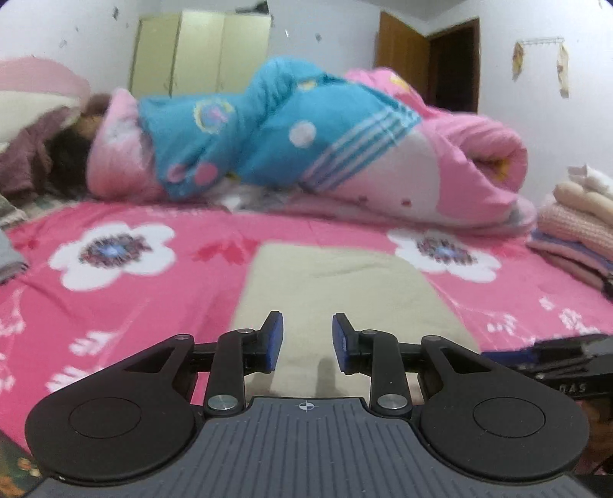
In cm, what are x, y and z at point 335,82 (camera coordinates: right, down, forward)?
(6.9, -43.2, 64.4)

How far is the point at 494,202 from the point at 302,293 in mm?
534

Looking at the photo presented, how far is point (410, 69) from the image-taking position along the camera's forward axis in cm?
218.5

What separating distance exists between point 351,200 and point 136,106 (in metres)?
0.68

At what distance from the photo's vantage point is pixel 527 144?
1372 mm

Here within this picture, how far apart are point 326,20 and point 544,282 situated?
2672 millimetres

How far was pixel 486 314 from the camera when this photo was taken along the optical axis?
314 mm

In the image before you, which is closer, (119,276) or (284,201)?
(119,276)

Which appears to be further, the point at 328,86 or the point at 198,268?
the point at 328,86

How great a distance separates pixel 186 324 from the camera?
256 mm

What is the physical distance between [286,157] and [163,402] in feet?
1.89

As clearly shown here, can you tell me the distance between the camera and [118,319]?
0.24 meters

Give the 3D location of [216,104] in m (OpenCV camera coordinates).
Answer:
(-0.227, -0.365, 0.619)

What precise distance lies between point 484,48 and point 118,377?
264.6 centimetres

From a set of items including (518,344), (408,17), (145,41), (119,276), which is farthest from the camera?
(408,17)

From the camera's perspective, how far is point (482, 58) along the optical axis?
157.6 cm

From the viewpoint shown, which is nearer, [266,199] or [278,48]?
[266,199]

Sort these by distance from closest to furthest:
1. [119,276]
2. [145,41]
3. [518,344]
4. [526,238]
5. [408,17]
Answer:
1. [518,344]
2. [119,276]
3. [526,238]
4. [145,41]
5. [408,17]

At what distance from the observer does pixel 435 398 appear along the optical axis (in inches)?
2.26

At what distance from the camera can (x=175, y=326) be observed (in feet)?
0.82

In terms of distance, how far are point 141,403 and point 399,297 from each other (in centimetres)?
25.5

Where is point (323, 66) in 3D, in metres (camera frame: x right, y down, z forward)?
(0.136, -1.653, 2.180)

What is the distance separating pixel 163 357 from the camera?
81 millimetres
